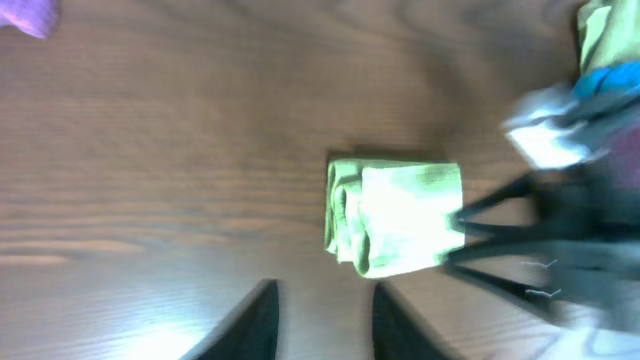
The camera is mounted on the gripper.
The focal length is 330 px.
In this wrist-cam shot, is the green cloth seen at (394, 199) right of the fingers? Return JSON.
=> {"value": true}
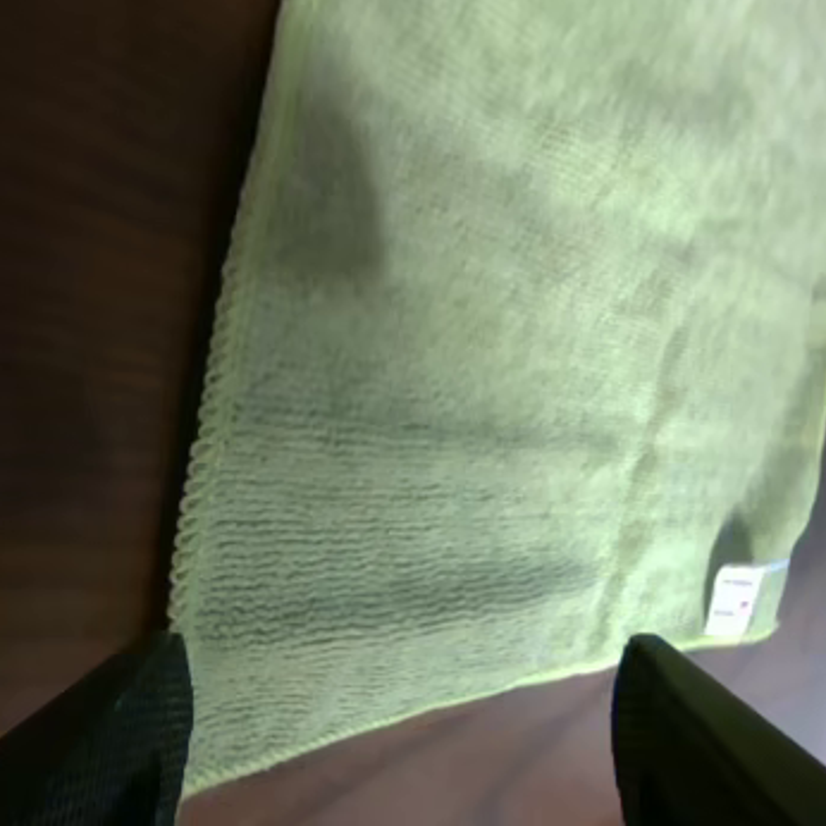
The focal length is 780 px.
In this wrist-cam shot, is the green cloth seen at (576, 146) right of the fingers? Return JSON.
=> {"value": true}
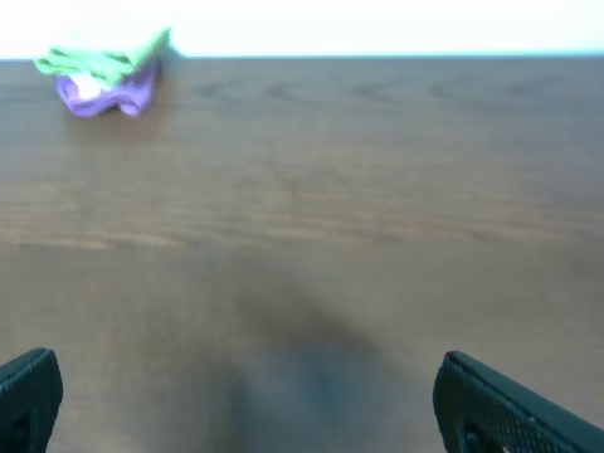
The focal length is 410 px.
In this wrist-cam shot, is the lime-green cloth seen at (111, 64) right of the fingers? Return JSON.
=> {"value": false}
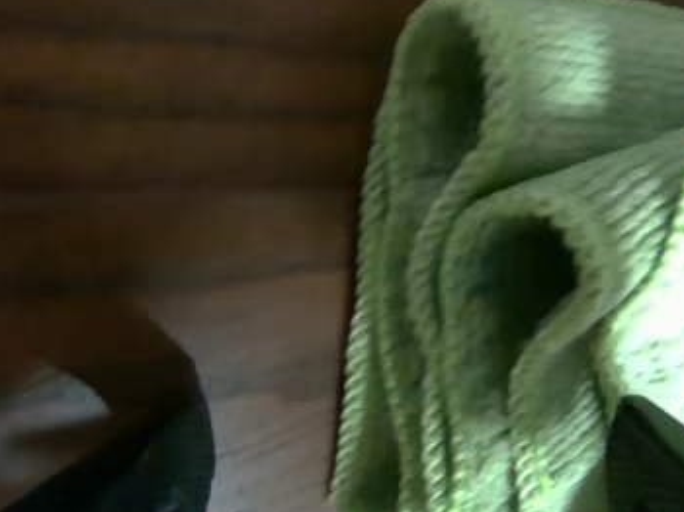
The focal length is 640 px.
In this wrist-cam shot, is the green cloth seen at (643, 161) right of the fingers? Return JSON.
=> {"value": true}
